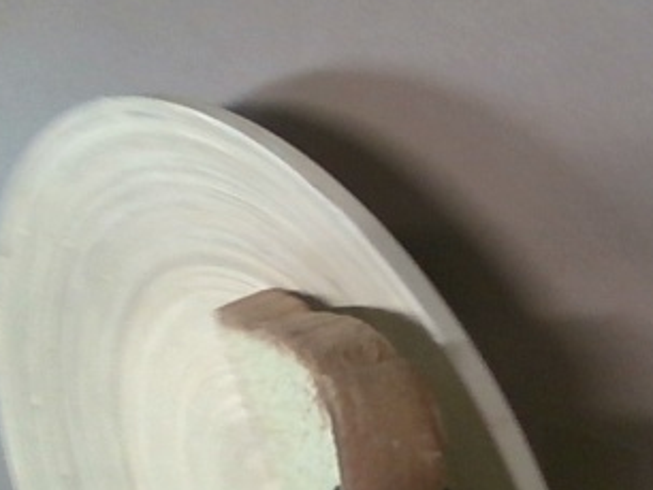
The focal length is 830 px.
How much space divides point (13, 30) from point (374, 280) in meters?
0.278

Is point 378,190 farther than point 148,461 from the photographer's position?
No

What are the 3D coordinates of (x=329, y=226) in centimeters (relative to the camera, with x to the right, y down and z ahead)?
(0.1, -0.5, 21.0)

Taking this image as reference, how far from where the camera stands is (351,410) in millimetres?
155

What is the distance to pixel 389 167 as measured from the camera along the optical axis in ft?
0.804

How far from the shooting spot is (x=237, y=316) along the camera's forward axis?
231 mm

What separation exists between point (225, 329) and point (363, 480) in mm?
97

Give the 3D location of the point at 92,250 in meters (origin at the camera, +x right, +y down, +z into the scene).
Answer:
(-0.088, 0.002, 0.333)

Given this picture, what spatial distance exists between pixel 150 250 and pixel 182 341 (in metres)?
0.039

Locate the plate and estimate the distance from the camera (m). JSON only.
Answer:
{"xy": [129, 367], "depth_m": 0.356}

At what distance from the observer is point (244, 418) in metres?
0.312

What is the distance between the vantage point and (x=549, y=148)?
20.2 centimetres

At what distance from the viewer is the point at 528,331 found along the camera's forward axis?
22.0 cm

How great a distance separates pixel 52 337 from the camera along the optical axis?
0.370 m

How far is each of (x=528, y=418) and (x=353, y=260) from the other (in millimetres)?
69

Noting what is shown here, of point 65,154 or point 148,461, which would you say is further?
point 148,461

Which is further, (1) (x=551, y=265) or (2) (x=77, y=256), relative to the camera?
(2) (x=77, y=256)

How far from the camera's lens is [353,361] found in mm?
169

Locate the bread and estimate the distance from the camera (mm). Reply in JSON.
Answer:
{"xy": [374, 442], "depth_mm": 149}
